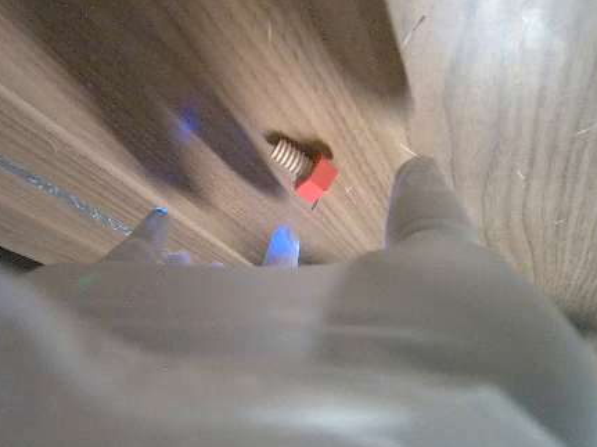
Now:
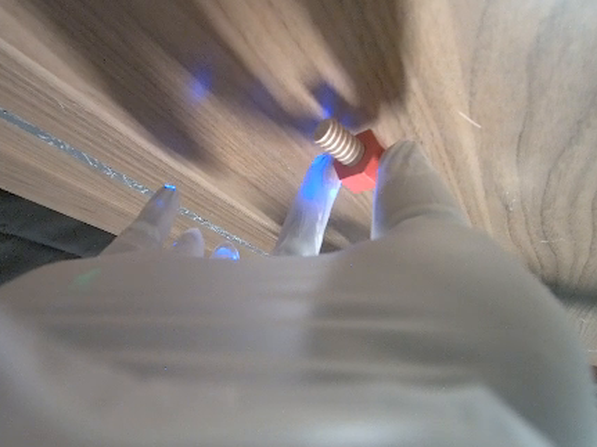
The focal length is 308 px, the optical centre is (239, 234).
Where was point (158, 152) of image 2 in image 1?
[144, 192]
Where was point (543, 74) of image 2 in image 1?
[457, 111]
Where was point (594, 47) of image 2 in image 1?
[488, 90]
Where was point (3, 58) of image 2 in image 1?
[6, 107]
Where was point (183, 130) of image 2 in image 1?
[168, 169]
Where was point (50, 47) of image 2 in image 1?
[52, 96]
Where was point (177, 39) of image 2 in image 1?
[166, 88]
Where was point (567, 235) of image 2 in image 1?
[511, 255]
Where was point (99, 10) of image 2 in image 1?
[99, 64]
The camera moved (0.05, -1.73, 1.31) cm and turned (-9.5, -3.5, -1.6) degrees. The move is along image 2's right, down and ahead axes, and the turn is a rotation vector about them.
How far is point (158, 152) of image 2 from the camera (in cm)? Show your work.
Match in image 1: (144, 192)
Lens distortion: small, but non-square pixels can throw off triangulation
Estimated depth ~ 22.2 cm
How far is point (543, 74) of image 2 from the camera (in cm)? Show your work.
Match in image 1: (457, 111)
Lens distortion: small, but non-square pixels can throw off triangulation
Estimated depth ~ 10.5 cm
